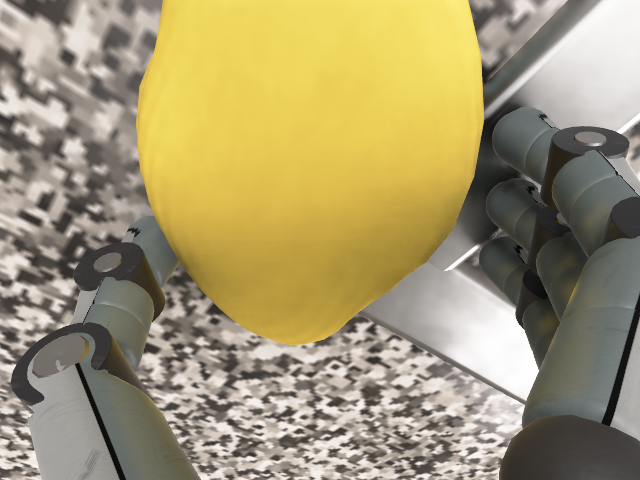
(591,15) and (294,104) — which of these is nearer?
(294,104)

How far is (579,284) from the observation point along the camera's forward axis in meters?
0.06

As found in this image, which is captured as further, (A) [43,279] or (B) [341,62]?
(A) [43,279]

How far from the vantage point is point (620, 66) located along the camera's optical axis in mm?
102

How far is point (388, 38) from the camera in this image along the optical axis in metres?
0.07

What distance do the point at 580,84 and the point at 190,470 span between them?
11.6 centimetres

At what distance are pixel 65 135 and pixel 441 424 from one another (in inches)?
7.51

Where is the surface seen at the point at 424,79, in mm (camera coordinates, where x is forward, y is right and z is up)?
(68, 16, 25)

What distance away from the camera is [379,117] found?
7.2 cm

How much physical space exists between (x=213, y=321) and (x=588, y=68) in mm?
136

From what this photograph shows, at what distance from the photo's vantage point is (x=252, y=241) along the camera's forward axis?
3.81 inches

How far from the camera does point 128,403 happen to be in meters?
0.07

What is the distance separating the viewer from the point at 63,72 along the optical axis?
0.10 m

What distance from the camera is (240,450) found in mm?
216

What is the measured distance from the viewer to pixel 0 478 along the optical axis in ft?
0.75

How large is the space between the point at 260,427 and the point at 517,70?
17.8 cm

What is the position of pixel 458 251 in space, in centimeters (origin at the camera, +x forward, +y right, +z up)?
(13.5, 4.3, -0.4)

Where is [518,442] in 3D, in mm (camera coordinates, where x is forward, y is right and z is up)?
(45, 20, -21)

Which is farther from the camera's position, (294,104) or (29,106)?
(29,106)

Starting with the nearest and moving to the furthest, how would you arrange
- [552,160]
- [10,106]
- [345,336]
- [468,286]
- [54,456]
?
[54,456] < [552,160] < [10,106] < [468,286] < [345,336]

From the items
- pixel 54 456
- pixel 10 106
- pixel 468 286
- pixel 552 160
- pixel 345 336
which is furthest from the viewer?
pixel 345 336

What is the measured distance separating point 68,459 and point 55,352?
24 mm
